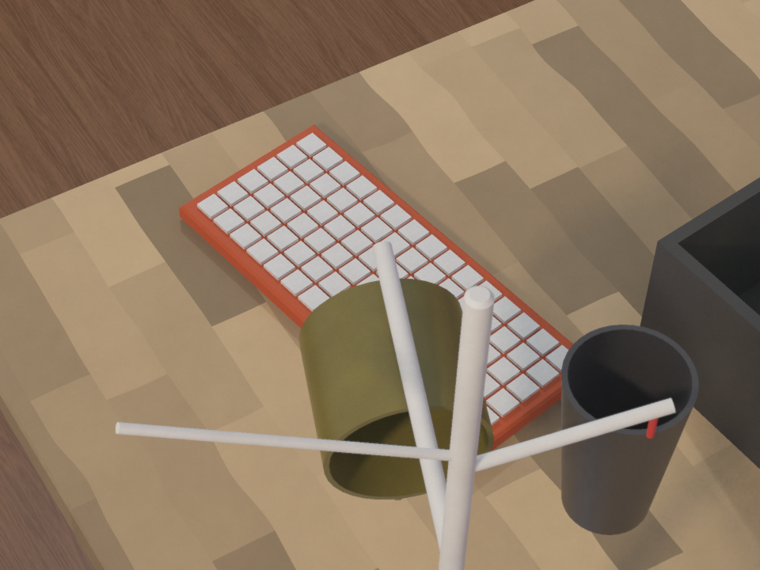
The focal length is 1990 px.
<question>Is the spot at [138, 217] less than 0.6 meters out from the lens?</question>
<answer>No</answer>
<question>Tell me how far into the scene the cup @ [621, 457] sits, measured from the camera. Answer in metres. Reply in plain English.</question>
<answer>From the look of it, the cup @ [621, 457] is 0.94 meters from the camera.</answer>
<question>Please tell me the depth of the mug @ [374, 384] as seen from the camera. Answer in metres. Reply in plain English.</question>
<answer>The camera sees the mug @ [374, 384] at a depth of 1.03 meters.</answer>
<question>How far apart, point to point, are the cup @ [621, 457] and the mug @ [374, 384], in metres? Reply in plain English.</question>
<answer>Going straight from the cup @ [621, 457] to the mug @ [374, 384] covers 0.15 meters.</answer>
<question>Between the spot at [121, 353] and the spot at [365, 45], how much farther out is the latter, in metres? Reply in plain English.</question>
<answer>The extra depth of the spot at [365, 45] over the spot at [121, 353] is 1.07 meters.</answer>
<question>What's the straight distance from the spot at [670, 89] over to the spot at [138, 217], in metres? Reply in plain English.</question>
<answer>The spot at [670, 89] and the spot at [138, 217] sit about 0.43 meters from each other.</answer>
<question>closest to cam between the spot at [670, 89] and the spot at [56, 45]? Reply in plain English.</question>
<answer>Between the spot at [670, 89] and the spot at [56, 45], the lens is nearest to the spot at [670, 89].</answer>
